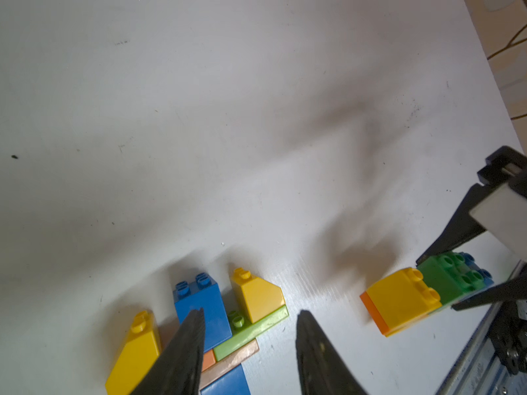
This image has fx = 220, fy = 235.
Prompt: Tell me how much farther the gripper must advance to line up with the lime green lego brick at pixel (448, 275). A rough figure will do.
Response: 79 mm

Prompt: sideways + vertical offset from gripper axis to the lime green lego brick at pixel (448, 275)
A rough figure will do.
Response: right 171 mm; down 55 mm

